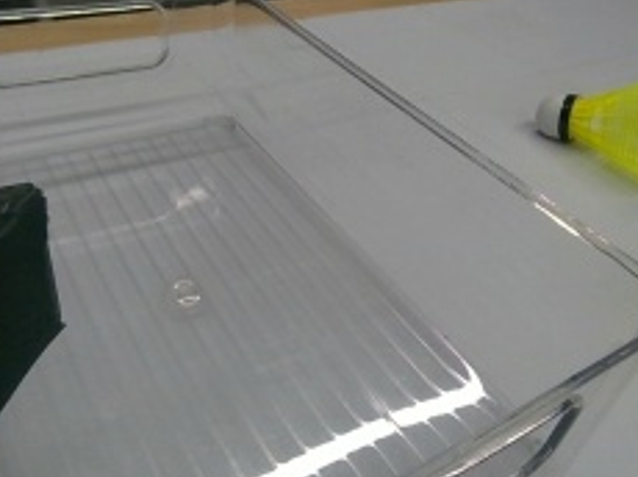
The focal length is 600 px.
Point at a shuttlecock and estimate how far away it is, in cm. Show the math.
Location: (628, 123)
Edge pixels: (613, 89), (630, 176)
Size in pixels = sqrt((630 - 613)^2 + (176 - 89)^2) = 89 px
Physical size ≈ 4.9 cm
Distance from the camera = focal length * physical size / size in pixels = 600 * 4.9 / 89 = 33.0 cm
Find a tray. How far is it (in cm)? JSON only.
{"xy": [325, 378], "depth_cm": 21.0}
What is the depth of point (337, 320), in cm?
23.2
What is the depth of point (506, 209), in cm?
18.4
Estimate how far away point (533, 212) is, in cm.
17.4
